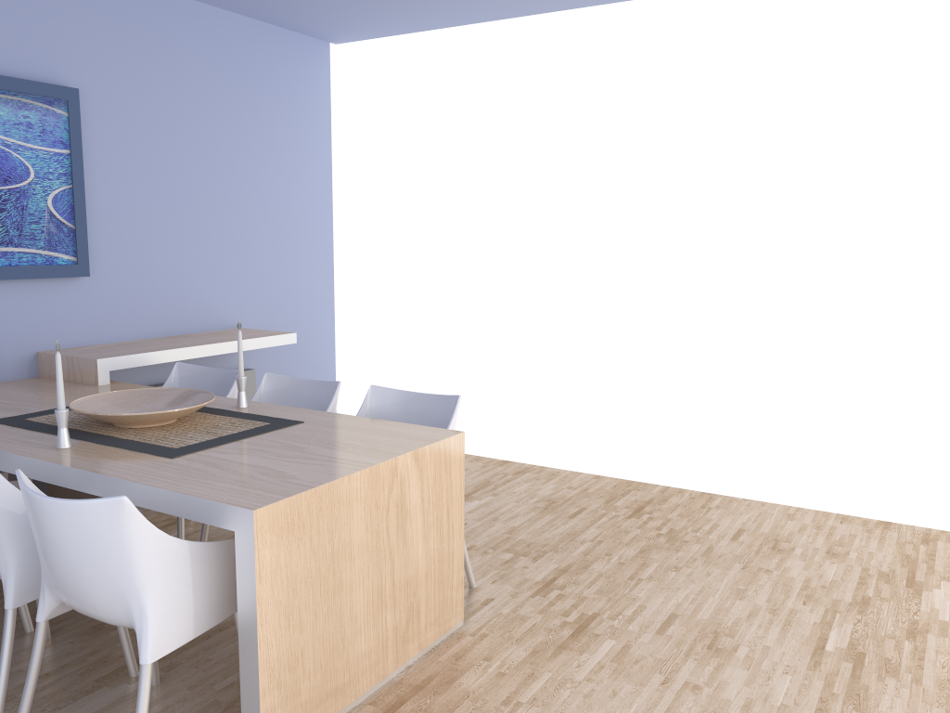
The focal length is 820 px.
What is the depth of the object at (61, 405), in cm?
261.8
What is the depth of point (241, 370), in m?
3.241
